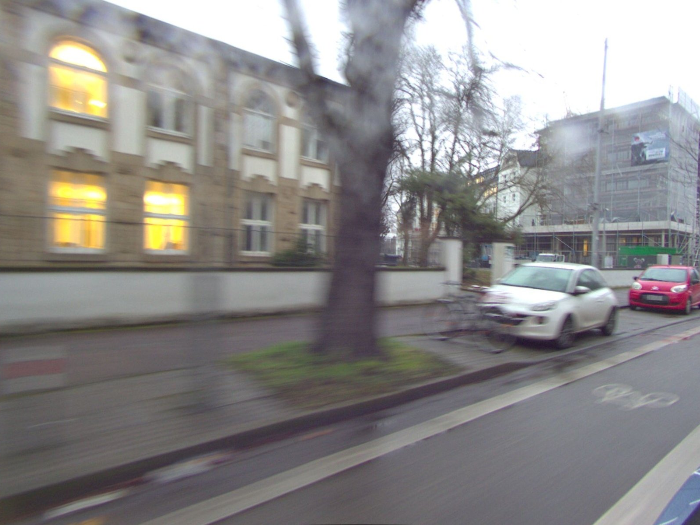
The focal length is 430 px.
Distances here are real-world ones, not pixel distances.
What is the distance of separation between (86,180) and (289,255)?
7449mm

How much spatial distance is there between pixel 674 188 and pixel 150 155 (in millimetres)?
58444

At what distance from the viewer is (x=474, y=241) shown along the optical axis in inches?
760

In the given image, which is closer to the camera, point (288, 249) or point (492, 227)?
point (288, 249)

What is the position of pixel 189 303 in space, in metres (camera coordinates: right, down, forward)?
(-3.01, 0.74, 8.21)

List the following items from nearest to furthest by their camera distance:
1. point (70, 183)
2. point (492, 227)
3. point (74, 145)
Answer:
point (74, 145), point (70, 183), point (492, 227)

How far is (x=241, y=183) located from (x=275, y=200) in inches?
56.9

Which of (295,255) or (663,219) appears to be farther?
(663,219)

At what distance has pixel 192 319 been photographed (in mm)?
8201

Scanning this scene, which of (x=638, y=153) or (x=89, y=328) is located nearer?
(x=89, y=328)

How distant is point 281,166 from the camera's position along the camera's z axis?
53.1 feet

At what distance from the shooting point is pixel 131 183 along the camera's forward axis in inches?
511

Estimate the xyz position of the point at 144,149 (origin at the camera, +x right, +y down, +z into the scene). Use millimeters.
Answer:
(-6245, -3288, 13253)

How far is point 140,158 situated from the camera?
43.3ft

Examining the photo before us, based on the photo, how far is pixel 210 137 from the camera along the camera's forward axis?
4046 mm

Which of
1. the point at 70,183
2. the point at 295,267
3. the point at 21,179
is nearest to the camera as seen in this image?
the point at 295,267

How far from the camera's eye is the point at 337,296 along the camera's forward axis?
5356 mm

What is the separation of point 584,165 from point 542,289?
2902cm

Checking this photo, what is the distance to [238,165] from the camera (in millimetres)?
15184

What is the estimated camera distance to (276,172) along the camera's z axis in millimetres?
16133

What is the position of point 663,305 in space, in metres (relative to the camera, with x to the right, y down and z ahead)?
(9.61, 1.26, 13.17)

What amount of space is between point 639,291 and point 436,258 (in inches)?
270

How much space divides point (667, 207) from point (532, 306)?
55.4m
